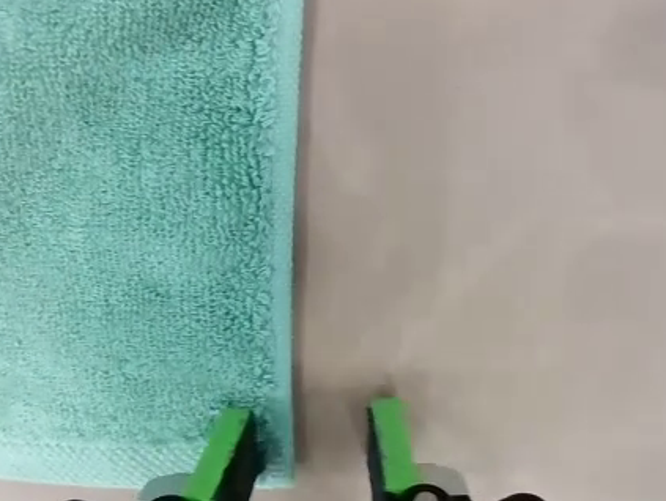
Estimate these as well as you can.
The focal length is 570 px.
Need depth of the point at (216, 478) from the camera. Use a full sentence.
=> Looking through the camera, the point at (216, 478) is about 0.113 metres away.
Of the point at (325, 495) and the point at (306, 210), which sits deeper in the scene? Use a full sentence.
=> Between the point at (306, 210) and the point at (325, 495), the one that lies farther from the camera is the point at (325, 495).
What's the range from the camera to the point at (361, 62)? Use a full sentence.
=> From where the picture was taken, the point at (361, 62) is about 0.129 metres away.
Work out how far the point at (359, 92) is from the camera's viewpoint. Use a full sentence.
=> The scene depth at the point at (359, 92) is 0.131 metres.
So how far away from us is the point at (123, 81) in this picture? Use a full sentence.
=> The picture puts the point at (123, 81) at a depth of 0.126 metres.
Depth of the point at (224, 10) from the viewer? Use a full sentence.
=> Along the camera's viewing axis, the point at (224, 10) is 0.123 metres out.
